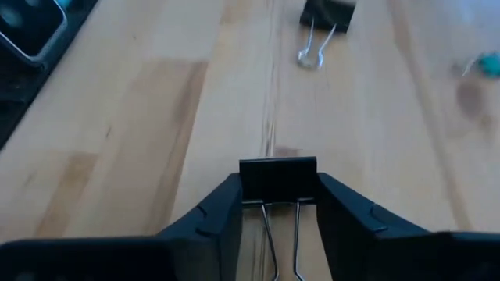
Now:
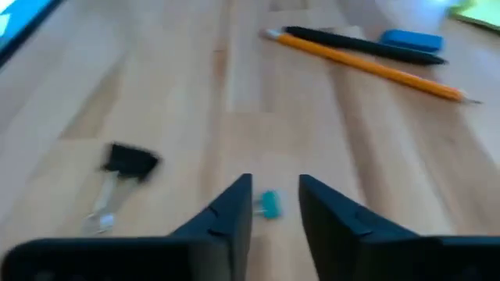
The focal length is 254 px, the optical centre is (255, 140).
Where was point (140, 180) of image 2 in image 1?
[337, 37]
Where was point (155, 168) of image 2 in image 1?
[348, 28]
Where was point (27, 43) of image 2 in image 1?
out of view
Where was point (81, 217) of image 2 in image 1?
[291, 58]
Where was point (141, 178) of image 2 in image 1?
[338, 35]
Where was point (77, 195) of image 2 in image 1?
[279, 42]
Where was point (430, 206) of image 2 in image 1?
out of view
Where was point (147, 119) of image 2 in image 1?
out of view
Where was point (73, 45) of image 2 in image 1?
out of view
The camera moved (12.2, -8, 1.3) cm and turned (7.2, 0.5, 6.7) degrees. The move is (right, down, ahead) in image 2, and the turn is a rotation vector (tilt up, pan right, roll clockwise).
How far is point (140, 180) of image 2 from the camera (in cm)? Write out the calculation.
Match in image 1: (337, 37)
Lens distortion: small
Corrected for the turn = (337, 37) rotated by (-7.2, -0.5, -6.7) degrees = (321, 65)
Shift in x = 321 - 140 = 181 px
Pixels from centre = 321 - 255 = 66 px
Depth = (focal length * move right - pixels from centre * move ahead) / shift = (254 * 12.2 - 66 * 1.3) / 181 = (3098.8 - 85.8) / 181 = 3013 / 181 = 16.6 cm
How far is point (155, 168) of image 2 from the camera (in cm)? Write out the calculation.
Match in image 1: (348, 28)
Lens distortion: small
Corrected for the turn = (348, 28) rotated by (-7.2, -0.5, -6.7) degrees = (330, 55)
Shift in x = 330 - 155 = 175 px
Pixels from centre = 330 - 255 = 75 px
Depth = (focal length * move right - pixels from centre * move ahead) / shift = (254 * 12.2 - 75 * 1.3) / 175 = (3098.8 - 97.5) / 175 = 3001.3 / 175 = 17.2 cm
